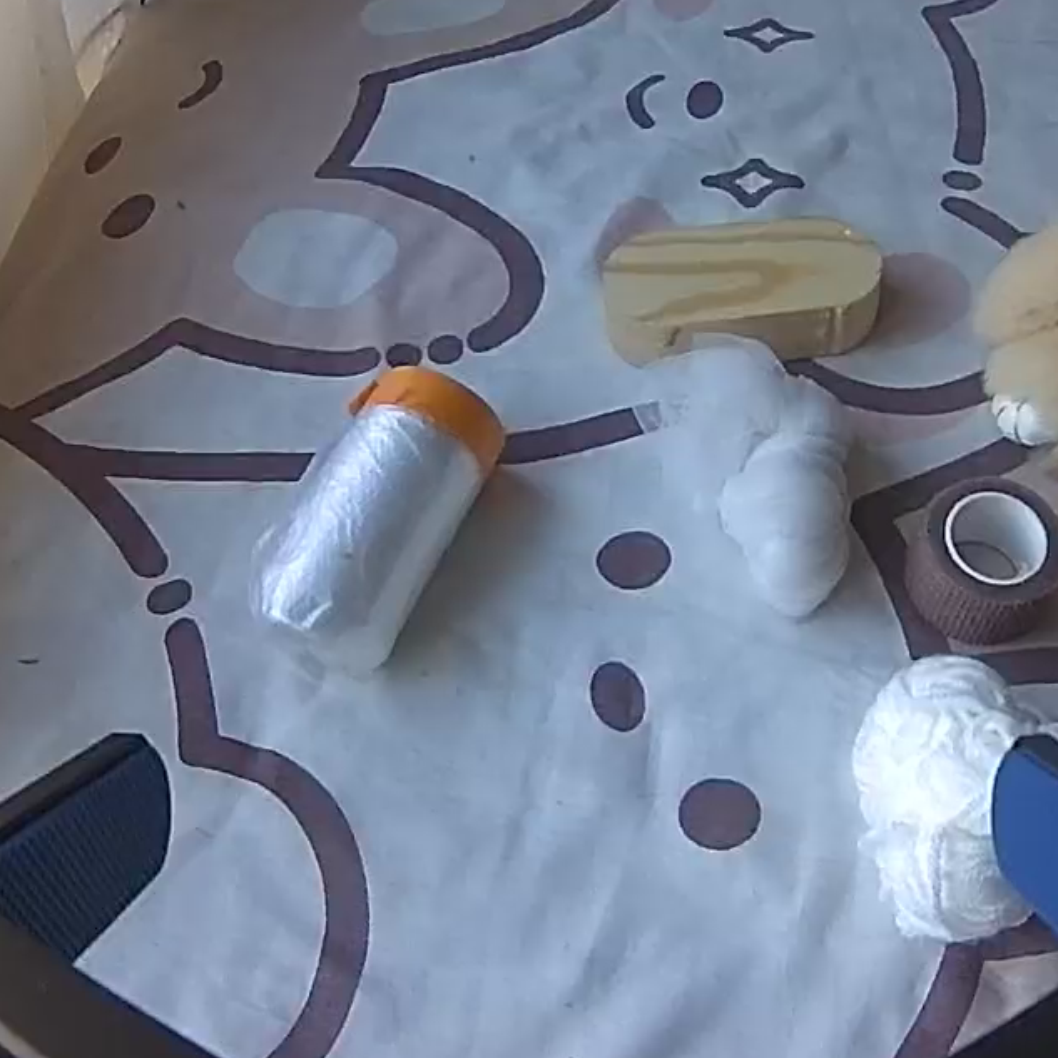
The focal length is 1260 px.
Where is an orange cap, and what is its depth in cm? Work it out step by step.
Location: (430, 393)
Opposite edges: (373, 382), (503, 444)
Span in pixels = √((503 − 373)² + (444 − 382)²) = 144 px
Real span ≈ 4.3 cm
Distance from the camera = focal length × real span ÷ span in pixels = 1260 × 4.3 ÷ 144 = 37.6 cm
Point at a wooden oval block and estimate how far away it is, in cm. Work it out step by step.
Location: (793, 281)
Opposite edges: (604, 295), (880, 285)
Span in pixels = √((880 − 604)² + (295 − 285)²) = 276 px
Real span ≈ 9.0 cm
Distance from the camera = focal length × real span ÷ span in pixels = 1260 × 9.0 ÷ 276 = 41.1 cm
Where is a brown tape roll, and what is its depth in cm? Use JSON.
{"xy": [986, 560], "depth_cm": 35.6}
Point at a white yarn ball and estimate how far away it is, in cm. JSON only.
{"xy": [940, 726], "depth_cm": 28.8}
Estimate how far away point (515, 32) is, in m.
0.54
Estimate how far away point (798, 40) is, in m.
0.52
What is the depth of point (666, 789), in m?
0.33
